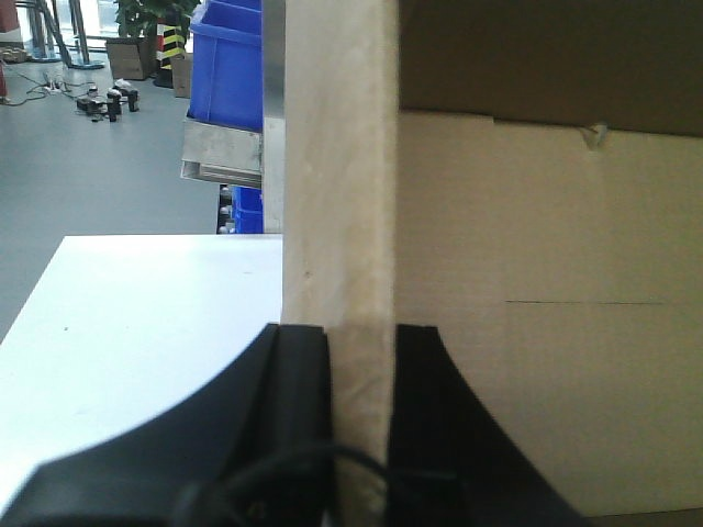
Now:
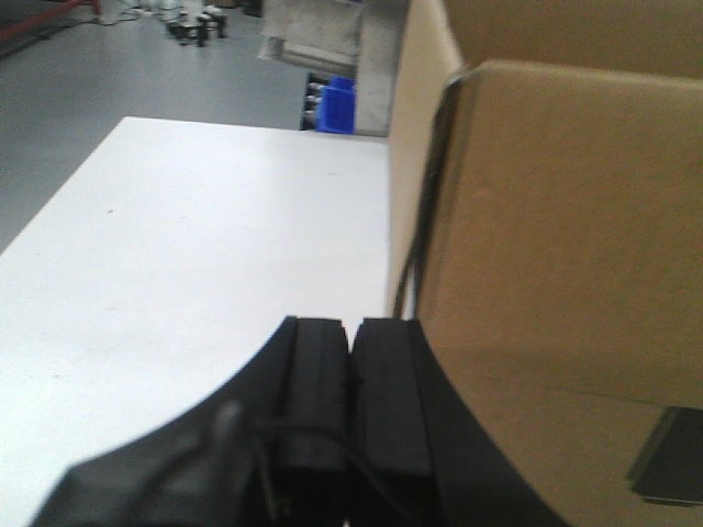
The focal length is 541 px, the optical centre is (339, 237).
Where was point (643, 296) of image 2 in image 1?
hidden
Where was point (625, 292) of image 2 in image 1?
hidden
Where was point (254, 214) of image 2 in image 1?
[186, 319]
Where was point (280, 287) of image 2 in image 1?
hidden
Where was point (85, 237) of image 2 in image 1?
[45, 357]
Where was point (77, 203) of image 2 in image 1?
[33, 326]
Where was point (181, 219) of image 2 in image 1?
[125, 330]
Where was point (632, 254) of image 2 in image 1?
hidden
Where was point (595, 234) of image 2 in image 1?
hidden
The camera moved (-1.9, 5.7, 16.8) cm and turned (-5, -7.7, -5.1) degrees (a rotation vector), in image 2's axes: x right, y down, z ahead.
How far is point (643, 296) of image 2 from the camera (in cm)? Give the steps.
Match in image 1: hidden, so can't triangulate
Estimated depth ~ 21.2 cm
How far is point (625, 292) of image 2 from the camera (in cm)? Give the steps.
Match in image 1: hidden, so can't triangulate
Estimated depth ~ 21.2 cm
